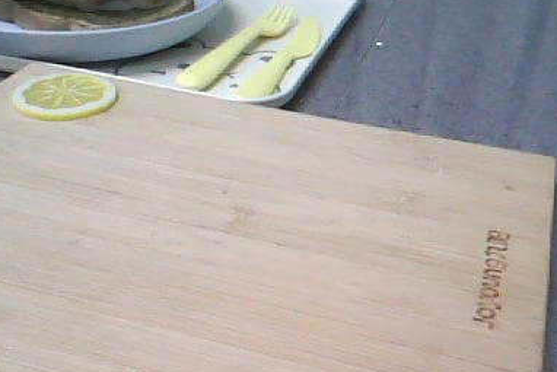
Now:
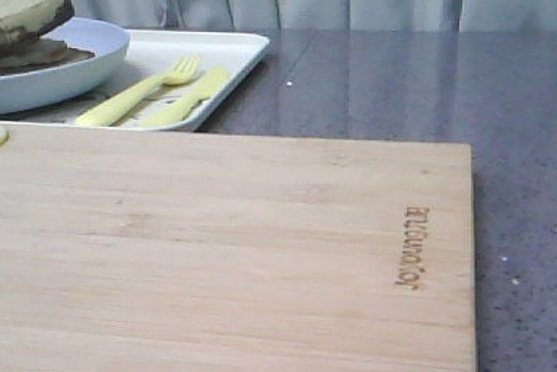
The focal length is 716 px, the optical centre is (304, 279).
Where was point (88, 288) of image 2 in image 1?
[202, 289]
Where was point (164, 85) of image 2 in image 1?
[259, 37]
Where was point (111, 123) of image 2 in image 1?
[210, 82]
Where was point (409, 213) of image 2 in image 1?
[490, 238]
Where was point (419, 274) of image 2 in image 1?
[495, 312]
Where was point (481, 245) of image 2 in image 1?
[553, 272]
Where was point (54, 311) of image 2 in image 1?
[175, 311]
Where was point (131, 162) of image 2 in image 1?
[233, 143]
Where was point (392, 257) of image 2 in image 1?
[473, 288]
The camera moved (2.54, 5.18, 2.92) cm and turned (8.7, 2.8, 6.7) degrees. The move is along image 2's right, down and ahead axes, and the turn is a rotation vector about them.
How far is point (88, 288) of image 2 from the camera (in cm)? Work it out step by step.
Same point in image 1: (202, 289)
Lens distortion: small
With the camera's turn undone = (202, 289) rotated by (-8.7, -2.8, -6.7) degrees = (173, 413)
Parallax in y = 413 - 288 = 125 px
Pixels from centre = 413 - 279 = 134 px
Depth = (focal length * move down - pixels from centre * move ahead) / parallax = (716 * 5.18 - 134 * 2.92) / 125 = (3708.88 - 391.28) / 125 = 3317.6 / 125 = 26.5 cm
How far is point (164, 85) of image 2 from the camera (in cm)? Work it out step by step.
Same point in image 1: (259, 37)
Lens distortion: small
With the camera's turn undone = (259, 37) rotated by (-8.7, -2.8, -6.7) degrees = (205, 161)
Parallax in y = 161 - 85 = 76 px
Pixels from centre = 161 - 279 = -118 px
Depth = (focal length * move down - pixels from centre * move ahead) / parallax = (716 * 5.18 - (-118) * 2.92) / 76 = (3708.88 - (-344.56)) / 76 = 4053.44 / 76 = 53.3 cm
